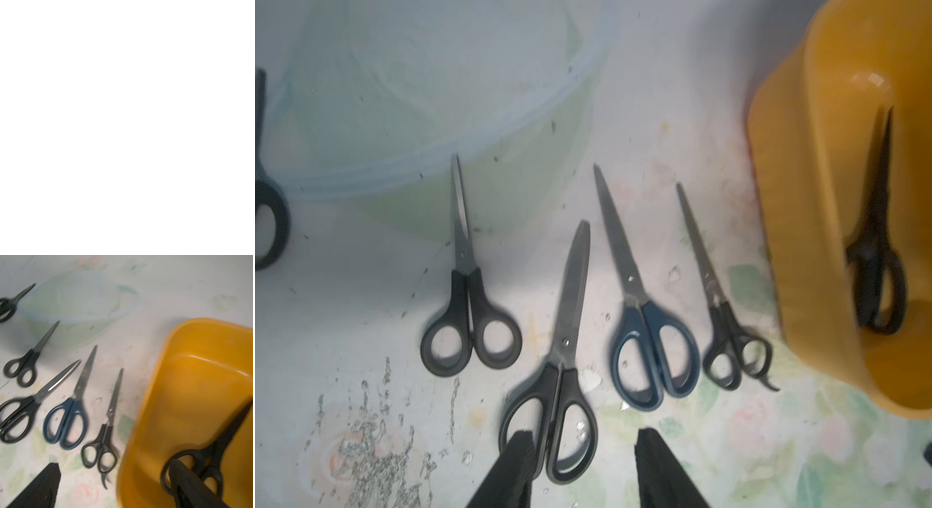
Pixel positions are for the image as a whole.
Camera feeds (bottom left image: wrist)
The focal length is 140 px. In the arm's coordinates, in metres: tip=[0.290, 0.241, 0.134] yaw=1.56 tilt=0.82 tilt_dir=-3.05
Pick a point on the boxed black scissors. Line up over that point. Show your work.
Boxed black scissors: pixel (222, 434)
Going straight down, the gripper lands at: (120, 453)
Gap right in the image ≈ 0.141 m
Gap up in the image ≈ 0.026 m
Image right, in the arm's axes = (cos(yaw), sin(yaw)) = (cos(1.56), sin(1.56)) = (0.011, 1.000)
Image up, in the arm's axes = (-sin(yaw), cos(yaw)) = (-1.000, 0.011)
Move = gap right × image right + gap up × image up = 0.141 × (0.011, 1.000) + 0.026 × (-1.000, 0.011) = (-0.024, 0.141) m
New position = tip + move = (0.290, 0.241) + (-0.024, 0.141) = (0.266, 0.382) m
Distance to move = √((-0.024)² + 0.141²) = 0.143 m
Lined up already (within 0.02 m)? 0.143 ≥ 0.02, so no
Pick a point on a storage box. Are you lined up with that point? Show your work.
Storage box: pixel (191, 386)
Going straight down, the gripper lands at: (120, 453)
Gap right in the image ≈ 0.113 m
Gap up in the image ≈ 0.092 m
Image right, in the arm's axes = (cos(yaw), sin(yaw)) = (cos(1.56), sin(1.56)) = (0.011, 1.000)
Image up, in the arm's axes = (-sin(yaw), cos(yaw)) = (-1.000, 0.011)
Move = gap right × image right + gap up × image up = 0.113 × (0.011, 1.000) + 0.092 × (-1.000, 0.011) = (-0.091, 0.114) m
New position = tip + move = (0.290, 0.241) + (-0.091, 0.114) = (0.199, 0.355) m
Distance to move = √((-0.091)² + 0.114²) = 0.146 m
Lined up (within 0.02 m)? 0.146 ≥ 0.02, so no
